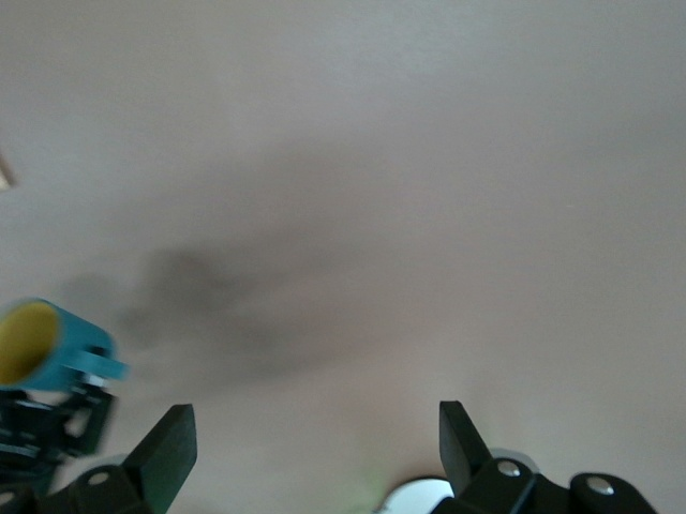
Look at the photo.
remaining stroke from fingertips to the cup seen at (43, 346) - 0.210 metres
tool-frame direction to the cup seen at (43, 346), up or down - down
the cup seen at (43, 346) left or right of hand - left
